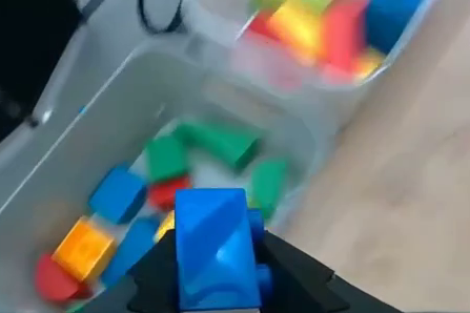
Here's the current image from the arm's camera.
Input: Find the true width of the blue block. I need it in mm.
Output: 19 mm
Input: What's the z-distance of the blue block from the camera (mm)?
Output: 83 mm
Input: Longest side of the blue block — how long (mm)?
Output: 32 mm
